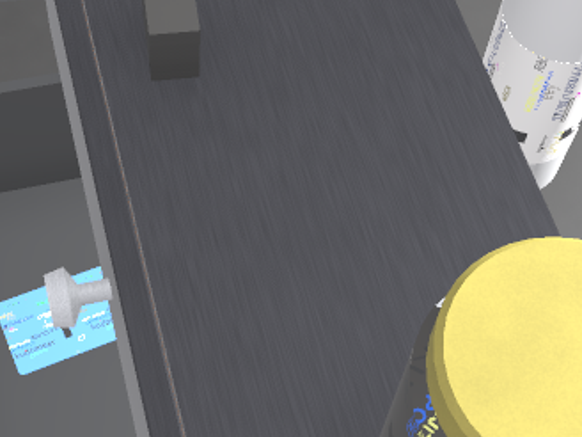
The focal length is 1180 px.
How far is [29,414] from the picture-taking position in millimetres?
724

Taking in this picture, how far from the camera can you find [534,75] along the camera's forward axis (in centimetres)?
73.4

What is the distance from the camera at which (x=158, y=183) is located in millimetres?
469

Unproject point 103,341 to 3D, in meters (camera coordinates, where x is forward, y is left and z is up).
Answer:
(0.751, 0.120, -0.079)

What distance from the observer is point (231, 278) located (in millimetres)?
450

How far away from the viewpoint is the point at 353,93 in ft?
1.639

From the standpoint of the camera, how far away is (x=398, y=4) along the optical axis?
0.527 m

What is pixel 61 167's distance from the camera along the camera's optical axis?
798 mm

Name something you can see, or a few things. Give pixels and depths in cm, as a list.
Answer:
- jar (533, 432): 27.8 cm
- block (171, 22): 47.4 cm

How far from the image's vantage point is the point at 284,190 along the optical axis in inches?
18.58

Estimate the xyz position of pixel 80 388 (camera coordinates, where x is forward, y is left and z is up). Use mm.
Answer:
(735, 131, -106)
